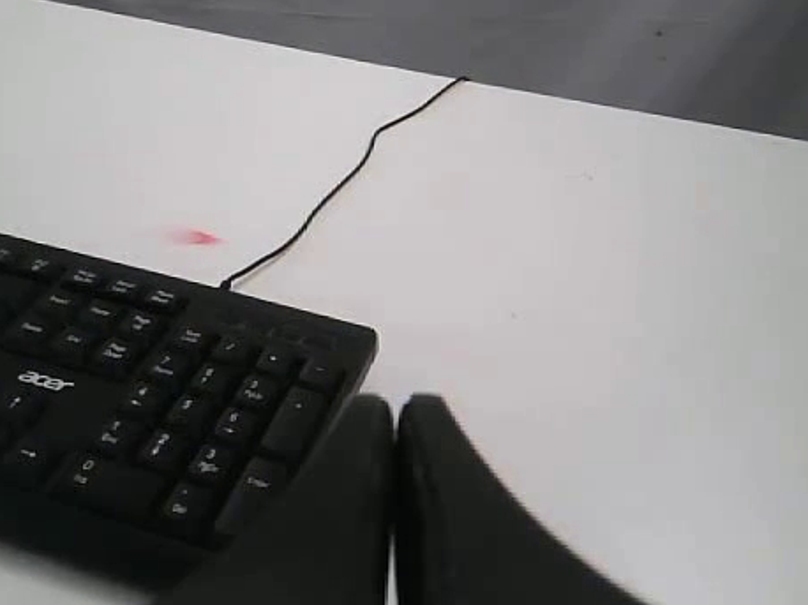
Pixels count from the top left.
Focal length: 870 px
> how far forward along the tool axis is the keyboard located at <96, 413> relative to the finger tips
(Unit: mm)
Close to 196 mm.
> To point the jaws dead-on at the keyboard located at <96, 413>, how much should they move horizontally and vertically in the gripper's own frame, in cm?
Go 11.0 cm left and 10.0 cm down.
